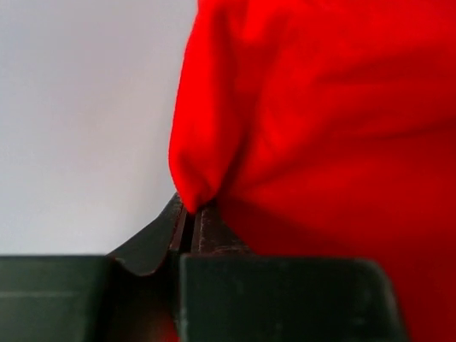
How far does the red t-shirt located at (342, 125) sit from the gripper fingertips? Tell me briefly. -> The separation between the fingertips and the red t-shirt located at (342, 125) measures 69 mm.
